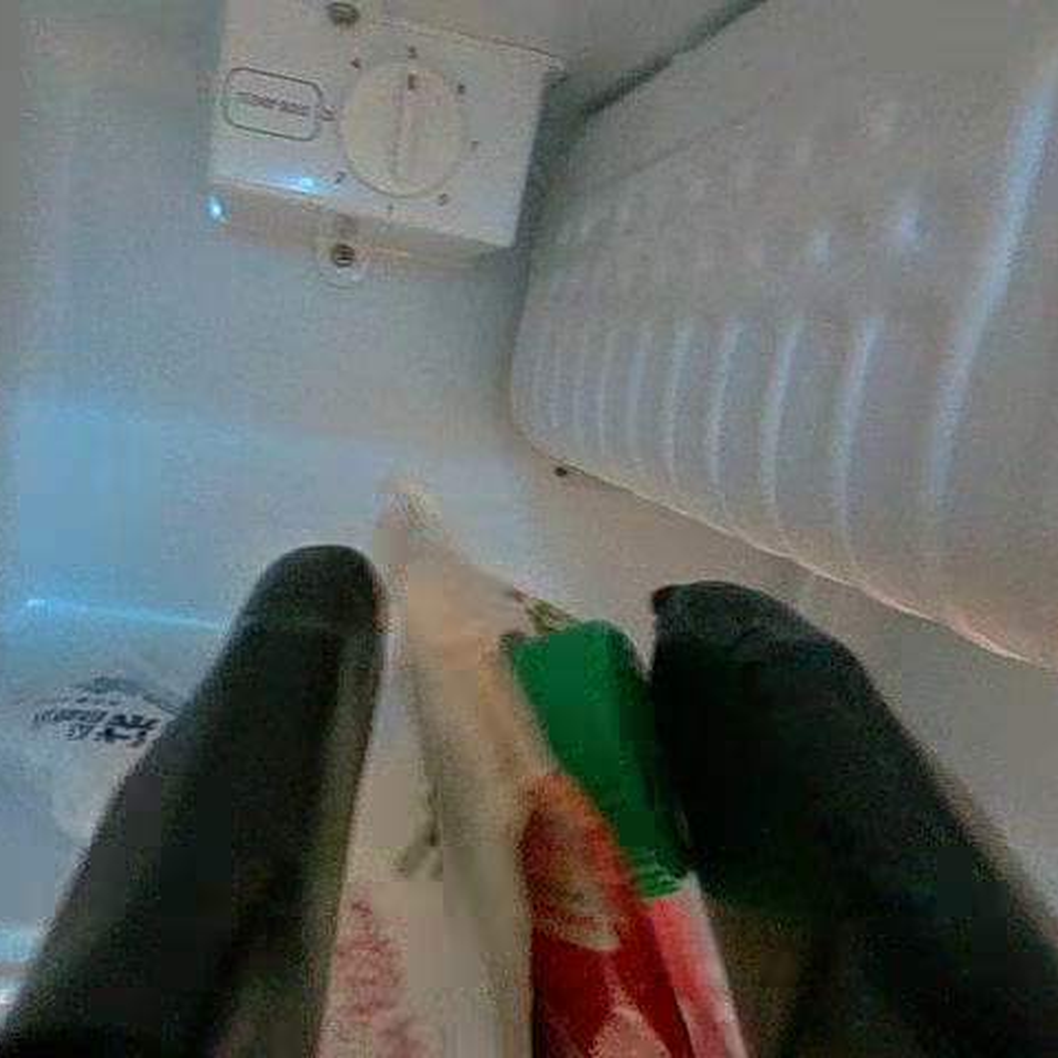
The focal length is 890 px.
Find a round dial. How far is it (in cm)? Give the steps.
Location: (380, 122)
Endpoints: (342, 128), (463, 128)
Span in the image = 463 - 342 = 121 px
Physical span ≈ 2.9 cm
Depth = focal length · physical span / span in the image = 890 · 2.9 / 121 = 21.3 cm
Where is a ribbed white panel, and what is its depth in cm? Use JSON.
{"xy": [840, 355], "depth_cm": 12.1}
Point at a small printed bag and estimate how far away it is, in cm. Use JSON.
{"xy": [93, 730], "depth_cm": 23.5}
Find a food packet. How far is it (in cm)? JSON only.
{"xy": [565, 884], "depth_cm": 7.2}
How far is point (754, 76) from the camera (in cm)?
15.9
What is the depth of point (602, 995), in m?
0.07
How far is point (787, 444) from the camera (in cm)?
13.1
